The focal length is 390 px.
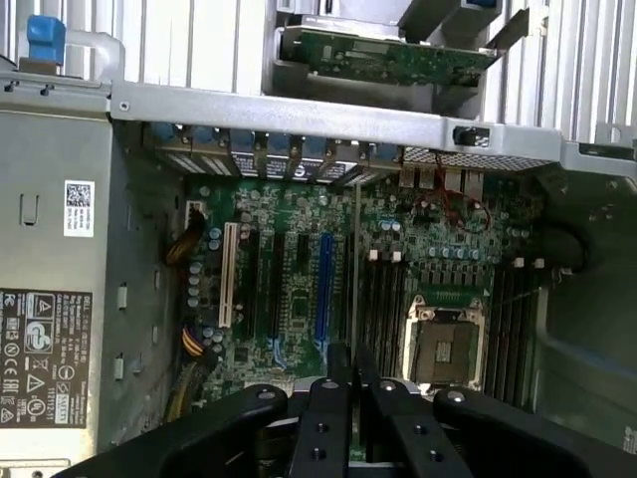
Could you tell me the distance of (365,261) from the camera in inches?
13.52

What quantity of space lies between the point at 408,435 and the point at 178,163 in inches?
9.39

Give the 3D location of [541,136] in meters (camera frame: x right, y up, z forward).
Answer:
(0.117, 0.056, 0.202)

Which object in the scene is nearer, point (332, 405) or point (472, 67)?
point (332, 405)

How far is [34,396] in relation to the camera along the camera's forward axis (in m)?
0.18

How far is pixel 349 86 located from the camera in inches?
13.81

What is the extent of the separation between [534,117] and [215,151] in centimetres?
32.8

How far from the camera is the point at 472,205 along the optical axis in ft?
1.16

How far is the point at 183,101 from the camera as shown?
0.18 m

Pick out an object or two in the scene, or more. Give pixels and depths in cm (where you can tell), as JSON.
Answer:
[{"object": "motherboard", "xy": [300, 259], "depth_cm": 33.7}, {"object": "ram", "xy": [355, 270]}]

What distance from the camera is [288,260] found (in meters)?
0.34

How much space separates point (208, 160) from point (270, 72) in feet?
0.46

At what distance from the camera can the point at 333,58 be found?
309 mm

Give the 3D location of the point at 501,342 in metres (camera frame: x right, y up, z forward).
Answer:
(0.171, -0.092, 0.363)

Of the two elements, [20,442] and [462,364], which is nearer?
[20,442]

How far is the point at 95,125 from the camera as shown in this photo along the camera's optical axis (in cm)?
17.7

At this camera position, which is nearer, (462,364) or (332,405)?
(332,405)

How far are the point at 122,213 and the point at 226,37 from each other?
0.723 ft
